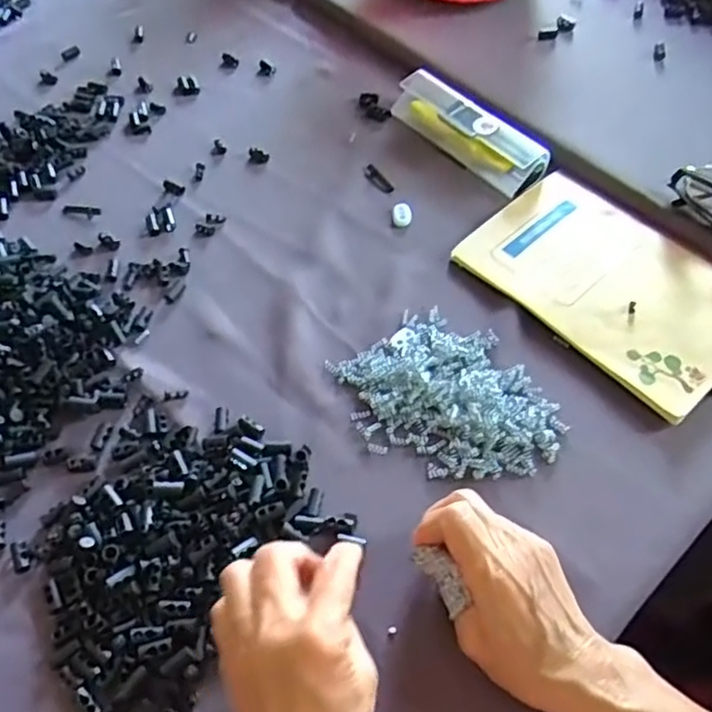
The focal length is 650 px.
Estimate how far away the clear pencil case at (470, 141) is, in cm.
57.9
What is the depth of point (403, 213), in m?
0.539
